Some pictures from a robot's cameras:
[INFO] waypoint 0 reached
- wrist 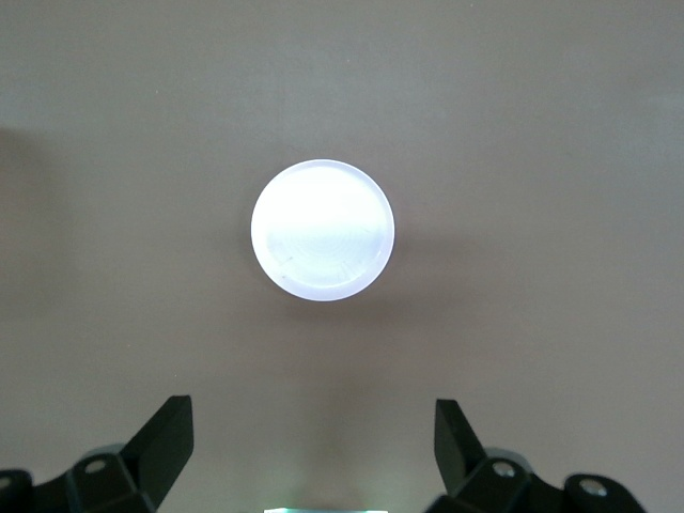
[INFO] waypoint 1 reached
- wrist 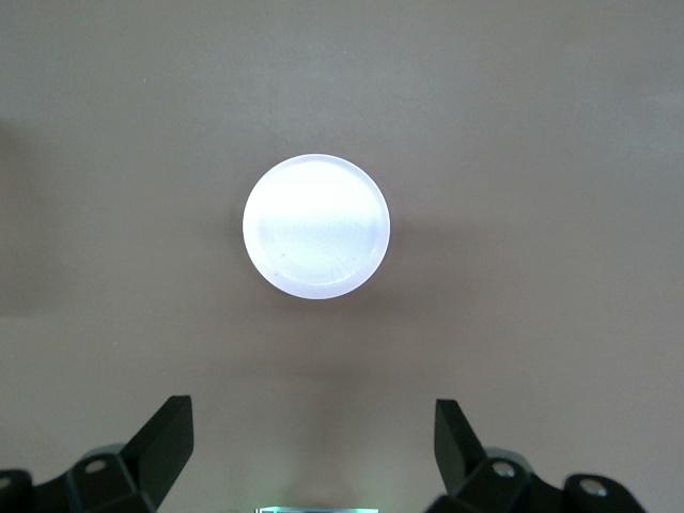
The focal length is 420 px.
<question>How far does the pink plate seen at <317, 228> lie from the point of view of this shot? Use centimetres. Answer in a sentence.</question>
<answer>The picture puts the pink plate seen at <317, 228> at a depth of 53.3 centimetres.</answer>
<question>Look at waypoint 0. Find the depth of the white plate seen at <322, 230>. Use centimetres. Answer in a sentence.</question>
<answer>The camera sees the white plate seen at <322, 230> at a depth of 54.7 centimetres.</answer>
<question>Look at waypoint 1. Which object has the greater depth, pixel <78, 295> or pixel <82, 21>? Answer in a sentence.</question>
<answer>When pixel <78, 295> and pixel <82, 21> are compared by camera distance, the farther is pixel <78, 295>.</answer>
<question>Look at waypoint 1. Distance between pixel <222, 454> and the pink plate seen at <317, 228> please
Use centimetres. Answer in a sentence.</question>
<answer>As the crow flies, pixel <222, 454> to the pink plate seen at <317, 228> is 37.6 centimetres.</answer>
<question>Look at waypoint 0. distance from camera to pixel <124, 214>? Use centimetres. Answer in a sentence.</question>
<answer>Pixel <124, 214> sits 54.6 centimetres from the camera.</answer>
